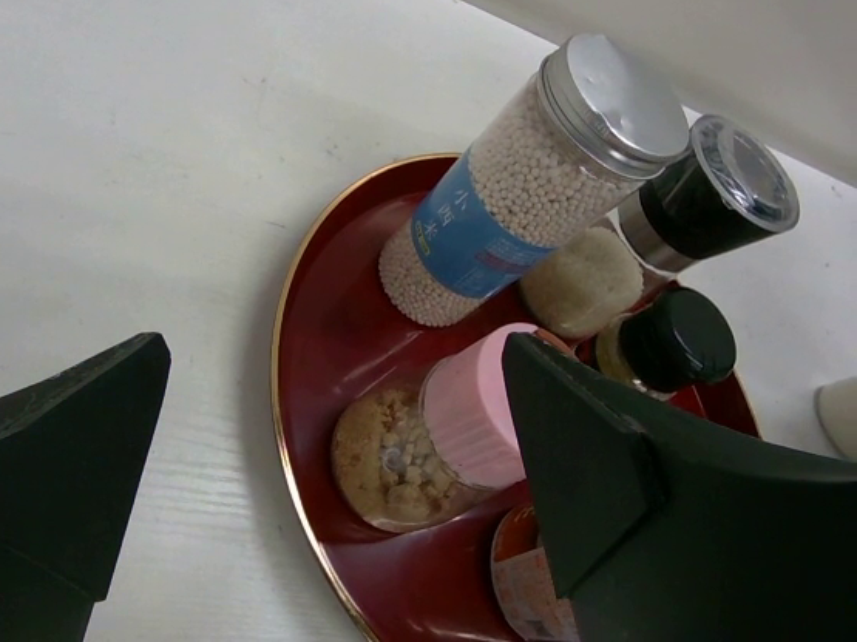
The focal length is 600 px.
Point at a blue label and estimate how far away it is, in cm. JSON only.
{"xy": [464, 247], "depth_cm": 26.1}
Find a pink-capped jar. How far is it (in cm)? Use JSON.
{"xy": [426, 445], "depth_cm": 20.9}
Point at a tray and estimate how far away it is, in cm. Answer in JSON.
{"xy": [409, 587], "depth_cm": 25.4}
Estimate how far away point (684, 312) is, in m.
0.24
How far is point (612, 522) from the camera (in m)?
0.09
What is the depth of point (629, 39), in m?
0.54
